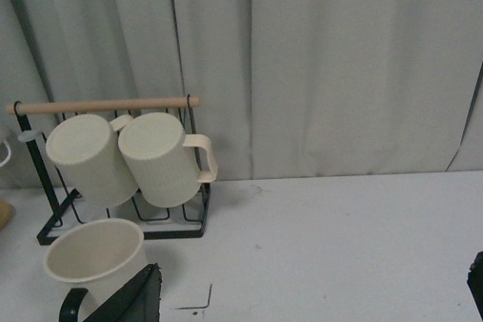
> Which side would I find the cup at [155, 147] on relative to my fingers, left or right?
Left.
> What is the depth gap between the gripper fingertips and the cup at [155, 147], along the approach direction only?
31.2 cm.
